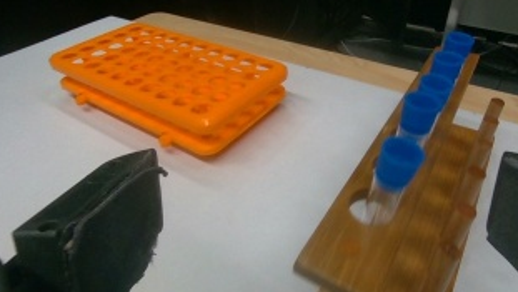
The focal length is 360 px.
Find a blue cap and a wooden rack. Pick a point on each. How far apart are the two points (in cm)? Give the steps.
Blue cap: at (402, 156), depth ≈ 14.1 cm
Wooden rack: at (382, 267), depth ≈ 14.4 cm
Difference in the image plane ≈ 4.5 cm
Depth difference = 14.4 - 14.1 = 0.3 cm
Distance = √(difference in the image plane² + depth difference²) = √(4.5² + 0.3²) = 4.5 cm
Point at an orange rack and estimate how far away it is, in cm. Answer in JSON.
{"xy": [190, 89], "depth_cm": 33.1}
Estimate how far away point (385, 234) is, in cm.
15.6
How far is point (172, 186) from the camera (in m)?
0.303
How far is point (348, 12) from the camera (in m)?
2.004
